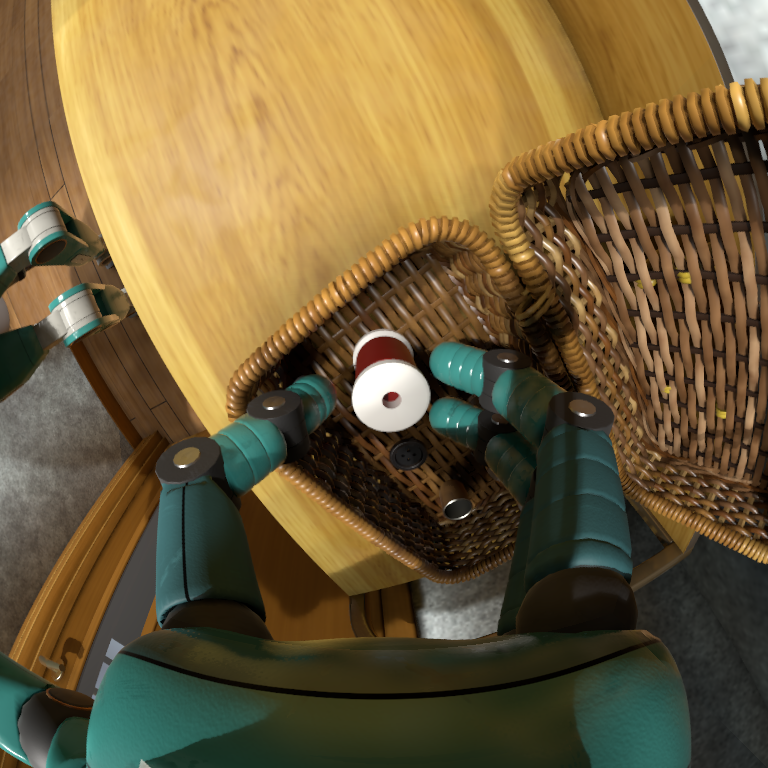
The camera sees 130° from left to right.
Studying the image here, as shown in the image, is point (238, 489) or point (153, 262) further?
point (153, 262)

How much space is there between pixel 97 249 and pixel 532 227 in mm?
986

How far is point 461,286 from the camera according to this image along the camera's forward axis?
146 millimetres

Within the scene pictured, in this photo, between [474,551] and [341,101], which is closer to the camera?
[341,101]

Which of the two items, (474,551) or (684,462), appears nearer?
(684,462)

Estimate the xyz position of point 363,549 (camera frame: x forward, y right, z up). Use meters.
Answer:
(0.227, -0.015, -0.121)

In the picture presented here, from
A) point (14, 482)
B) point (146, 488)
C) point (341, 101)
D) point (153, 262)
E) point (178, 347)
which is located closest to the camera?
point (341, 101)

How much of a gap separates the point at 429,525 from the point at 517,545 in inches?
5.47

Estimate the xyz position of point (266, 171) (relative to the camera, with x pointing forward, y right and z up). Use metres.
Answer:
(0.122, -0.051, 0.093)

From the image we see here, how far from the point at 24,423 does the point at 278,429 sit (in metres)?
1.124

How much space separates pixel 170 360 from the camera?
0.155m

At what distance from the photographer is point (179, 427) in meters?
1.074

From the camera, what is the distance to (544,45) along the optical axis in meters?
0.095

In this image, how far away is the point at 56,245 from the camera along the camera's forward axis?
0.411 m

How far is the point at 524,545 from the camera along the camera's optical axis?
7.0 centimetres

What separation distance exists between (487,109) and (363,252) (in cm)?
9.2

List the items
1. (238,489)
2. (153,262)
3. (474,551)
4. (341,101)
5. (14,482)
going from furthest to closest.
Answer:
(14,482) > (474,551) > (153,262) > (341,101) > (238,489)

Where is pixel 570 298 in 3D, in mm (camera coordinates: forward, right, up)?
(107, 67, 31)

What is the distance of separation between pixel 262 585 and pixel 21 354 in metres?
0.614

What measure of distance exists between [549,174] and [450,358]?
0.066 m

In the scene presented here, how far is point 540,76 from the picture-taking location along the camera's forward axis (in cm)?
10.4

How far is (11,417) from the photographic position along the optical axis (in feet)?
1.755

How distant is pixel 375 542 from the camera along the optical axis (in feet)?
0.503
